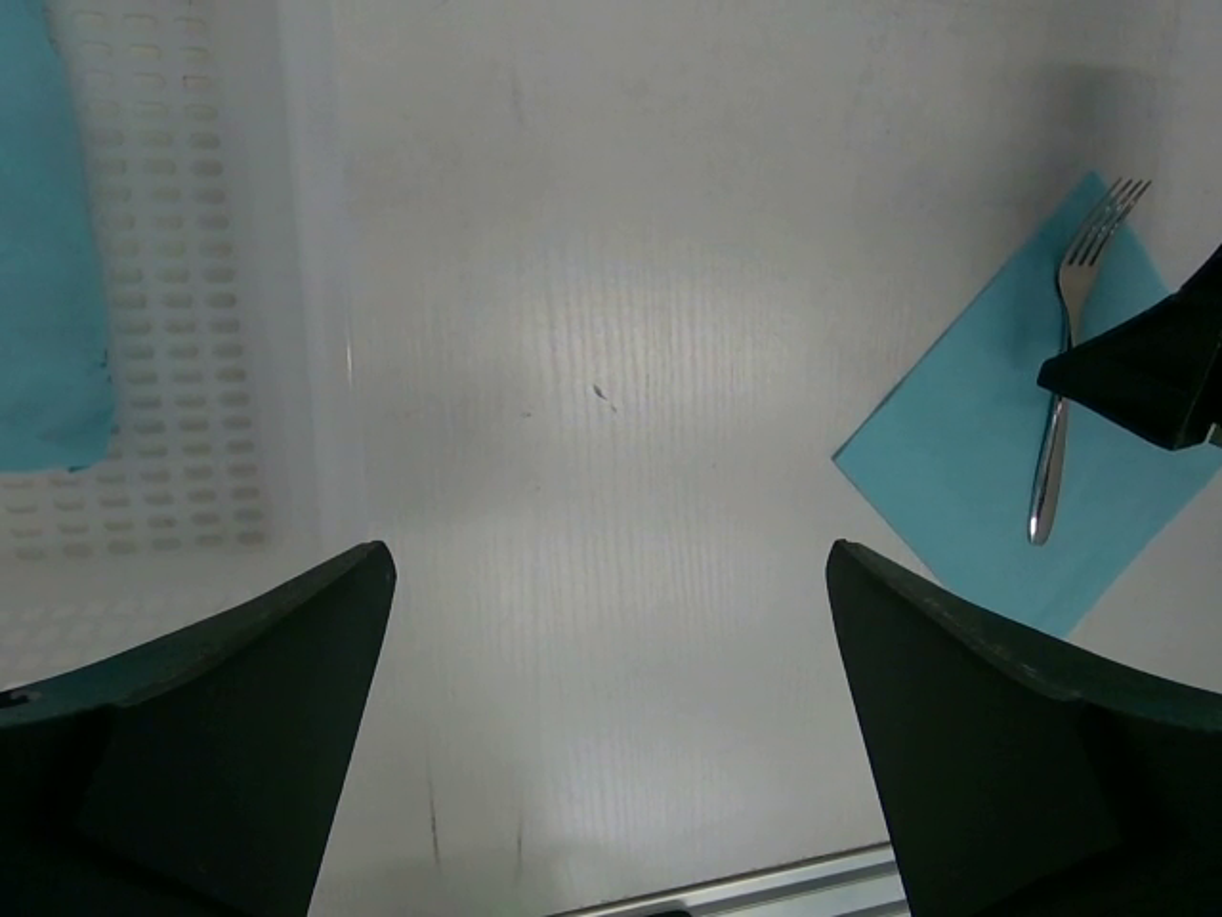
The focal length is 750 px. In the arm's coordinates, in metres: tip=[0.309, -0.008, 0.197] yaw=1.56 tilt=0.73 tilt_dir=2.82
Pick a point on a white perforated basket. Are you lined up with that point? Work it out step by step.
White perforated basket: at (191, 287)
Where the gripper would land if lowered vertically: (501, 430)
Offset right in the picture ≈ -0.115 m
Offset up in the picture ≈ 0.060 m
Picture right, in the arm's axes = (cos(yaw), sin(yaw)) = (cos(1.56), sin(1.56)) = (0.011, 1.000)
Picture up, in the arm's axes = (-sin(yaw), cos(yaw)) = (-1.000, 0.011)
Move = offset right × picture right + offset up × picture up = -0.115 × (0.011, 1.000) + 0.060 × (-1.000, 0.011) = (-0.061, -0.114) m
Target = tip + move = (0.309, -0.008) + (-0.061, -0.114) = (0.248, -0.122) m
Length of the move = √((-0.061)² + (-0.114)²) = 0.129 m
Lined up (within 0.02 m)? 0.129 ≥ 0.02, so no
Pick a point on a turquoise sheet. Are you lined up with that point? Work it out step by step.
Turquoise sheet: at (48, 249)
Where the gripper would land if lowered vertically: (501, 430)
Offset right in the picture ≈ -0.148 m
Offset up in the picture ≈ 0.070 m
Picture right, in the arm's axes = (cos(yaw), sin(yaw)) = (cos(1.56), sin(1.56)) = (0.011, 1.000)
Picture up, in the arm's axes = (-sin(yaw), cos(yaw)) = (-1.000, 0.011)
Move = offset right × picture right + offset up × picture up = -0.148 × (0.011, 1.000) + 0.070 × (-1.000, 0.011) = (-0.072, -0.147) m
Target = tip + move = (0.309, -0.008) + (-0.072, -0.147) = (0.237, -0.155) m
Length of the move = √((-0.072)² + (-0.147)²) = 0.164 m
Lined up (within 0.02 m)? 0.164 ≥ 0.02, so no
